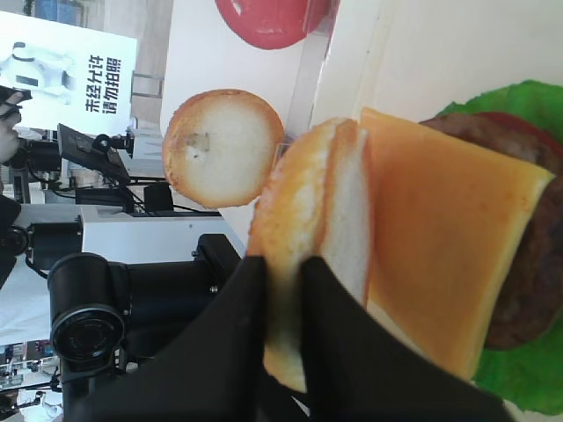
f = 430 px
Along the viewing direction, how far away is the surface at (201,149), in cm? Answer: around 31.4 cm
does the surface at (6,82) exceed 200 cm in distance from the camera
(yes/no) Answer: yes
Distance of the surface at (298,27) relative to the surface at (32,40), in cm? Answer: around 256.4 cm
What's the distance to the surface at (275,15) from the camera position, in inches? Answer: around 11.2 in
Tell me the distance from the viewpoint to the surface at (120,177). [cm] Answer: around 119.0 cm
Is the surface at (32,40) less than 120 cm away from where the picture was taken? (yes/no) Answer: no
